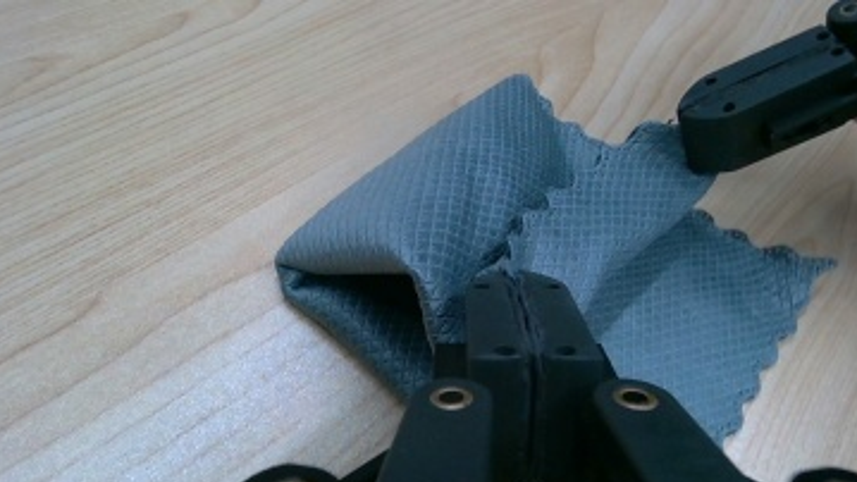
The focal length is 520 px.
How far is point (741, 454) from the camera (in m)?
0.13
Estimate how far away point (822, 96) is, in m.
0.13
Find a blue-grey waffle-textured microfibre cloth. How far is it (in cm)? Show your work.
Location: (512, 196)
Edges: (402, 148), (737, 428)
Apparent span = √((737 − 402)² + (428 − 148)²) = 437 px
True span ≈ 11.2 cm
Distance = focal length × true span ÷ apparent span = 520 × 11.2 ÷ 437 = 13.3 cm
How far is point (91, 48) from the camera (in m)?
0.18
